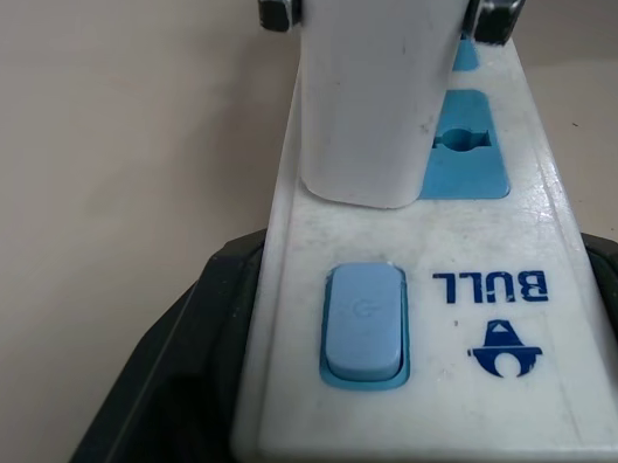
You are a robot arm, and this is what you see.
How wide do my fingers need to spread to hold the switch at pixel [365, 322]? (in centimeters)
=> 1.3 cm
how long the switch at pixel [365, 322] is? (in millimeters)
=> 19 mm
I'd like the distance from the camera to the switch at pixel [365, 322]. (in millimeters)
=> 69 mm
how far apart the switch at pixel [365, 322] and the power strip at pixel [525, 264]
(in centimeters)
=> 2.9 cm
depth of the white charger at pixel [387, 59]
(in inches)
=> 2.6 in
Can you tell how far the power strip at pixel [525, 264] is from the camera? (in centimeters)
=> 7.7 cm
